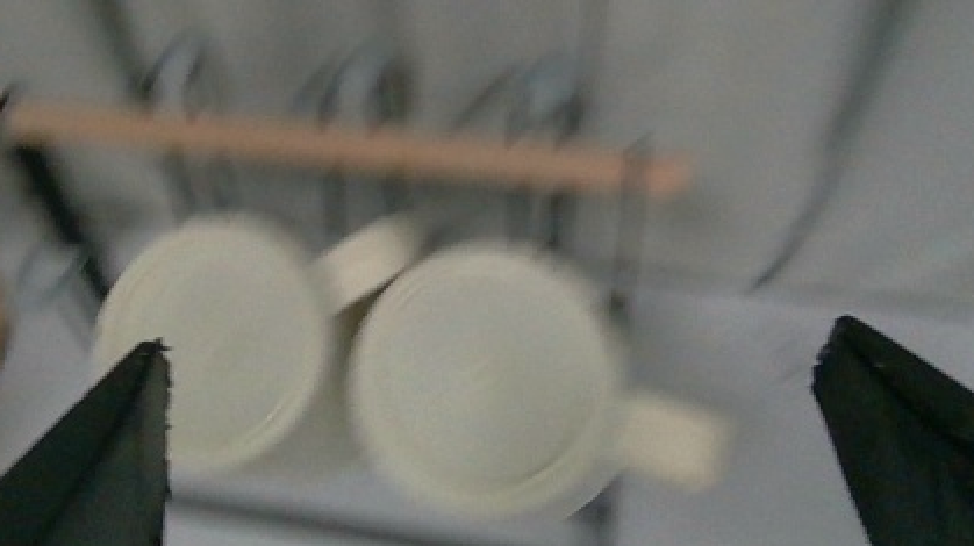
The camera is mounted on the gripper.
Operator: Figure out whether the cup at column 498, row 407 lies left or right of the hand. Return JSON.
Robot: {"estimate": "right"}
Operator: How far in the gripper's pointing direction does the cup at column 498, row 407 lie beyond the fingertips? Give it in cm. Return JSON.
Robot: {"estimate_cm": 10.6}
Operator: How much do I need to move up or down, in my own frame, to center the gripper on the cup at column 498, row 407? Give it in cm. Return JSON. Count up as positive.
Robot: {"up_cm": -11.9}
